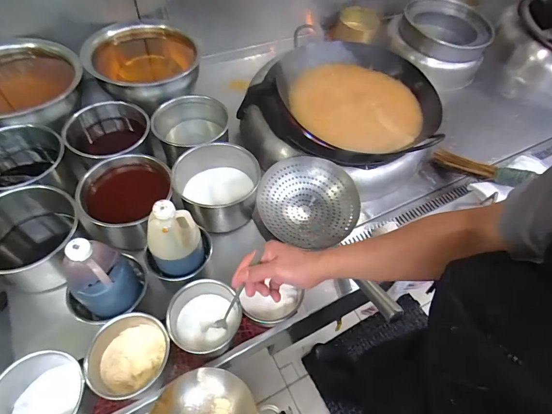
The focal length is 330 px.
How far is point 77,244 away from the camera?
452 mm

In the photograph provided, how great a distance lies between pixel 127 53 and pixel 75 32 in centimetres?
23.8

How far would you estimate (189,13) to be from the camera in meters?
1.219

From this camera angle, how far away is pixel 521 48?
1367 mm

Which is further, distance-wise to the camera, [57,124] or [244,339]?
[57,124]

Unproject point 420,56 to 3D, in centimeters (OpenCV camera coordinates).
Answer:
(52.0, -53.9, 118.3)

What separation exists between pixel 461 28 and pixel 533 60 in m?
0.335

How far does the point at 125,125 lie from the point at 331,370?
3.840 feet

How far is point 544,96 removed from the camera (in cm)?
122.9

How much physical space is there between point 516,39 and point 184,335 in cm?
163.9

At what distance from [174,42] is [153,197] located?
0.487m

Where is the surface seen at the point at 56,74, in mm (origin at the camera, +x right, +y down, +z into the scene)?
(-638, -386, 961)

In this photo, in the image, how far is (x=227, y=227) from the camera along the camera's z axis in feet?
2.441

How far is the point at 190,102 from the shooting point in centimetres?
84.1

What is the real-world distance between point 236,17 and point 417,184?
893 millimetres

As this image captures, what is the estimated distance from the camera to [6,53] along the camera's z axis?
806 mm

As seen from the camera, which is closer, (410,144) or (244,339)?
(244,339)

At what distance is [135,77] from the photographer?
102.5 cm

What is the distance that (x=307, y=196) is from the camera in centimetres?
85.9

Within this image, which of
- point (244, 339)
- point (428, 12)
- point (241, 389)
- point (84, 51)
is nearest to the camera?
point (241, 389)

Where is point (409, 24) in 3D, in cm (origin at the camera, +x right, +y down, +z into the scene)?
(49.2, -67.2, 121.3)

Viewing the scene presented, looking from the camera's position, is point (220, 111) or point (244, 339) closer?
point (244, 339)

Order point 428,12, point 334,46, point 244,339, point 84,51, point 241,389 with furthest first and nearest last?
point 428,12
point 334,46
point 84,51
point 244,339
point 241,389
